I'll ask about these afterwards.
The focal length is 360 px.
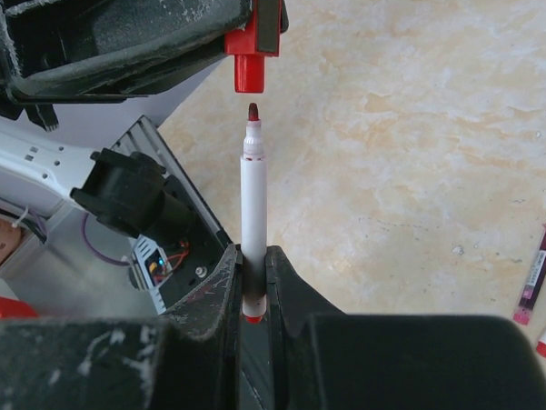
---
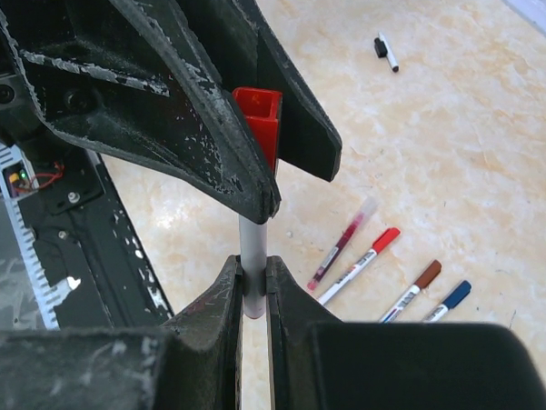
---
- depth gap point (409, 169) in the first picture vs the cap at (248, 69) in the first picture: 26.7 cm
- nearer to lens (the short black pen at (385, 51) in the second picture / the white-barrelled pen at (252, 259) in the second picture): the white-barrelled pen
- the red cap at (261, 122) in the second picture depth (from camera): 8.6 cm
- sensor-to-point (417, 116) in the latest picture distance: 51.6 cm
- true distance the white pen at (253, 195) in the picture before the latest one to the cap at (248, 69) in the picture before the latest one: 4.0 cm
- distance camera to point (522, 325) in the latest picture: 40.2 cm
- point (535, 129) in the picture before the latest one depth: 32.3 cm
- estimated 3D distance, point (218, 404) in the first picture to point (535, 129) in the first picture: 37.4 cm
